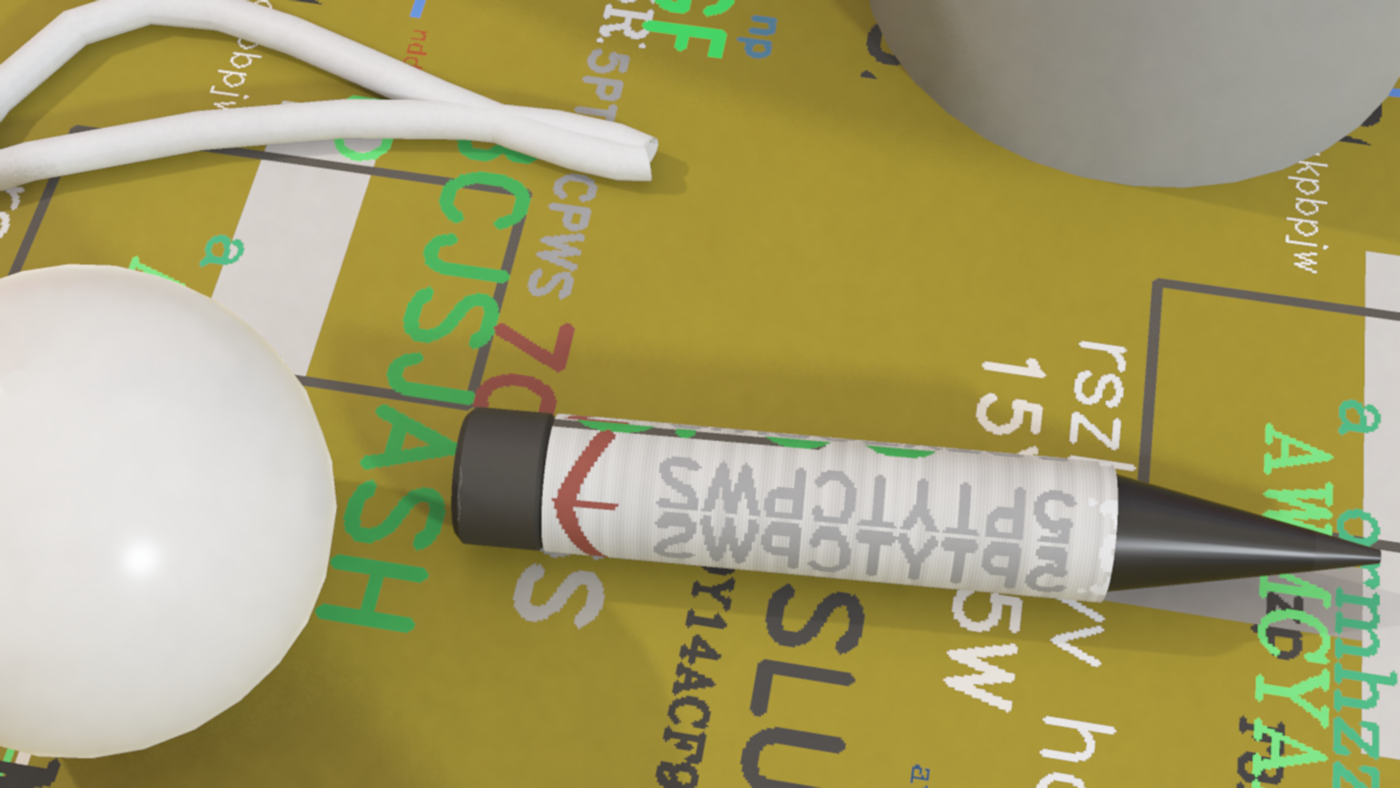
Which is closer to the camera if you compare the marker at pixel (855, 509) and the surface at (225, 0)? marker at pixel (855, 509)
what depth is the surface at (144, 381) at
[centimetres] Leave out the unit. 21.3
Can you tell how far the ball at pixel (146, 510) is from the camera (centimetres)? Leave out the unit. 21.0
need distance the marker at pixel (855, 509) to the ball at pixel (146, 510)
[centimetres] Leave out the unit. 8.5
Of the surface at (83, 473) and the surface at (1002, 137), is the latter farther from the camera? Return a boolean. true
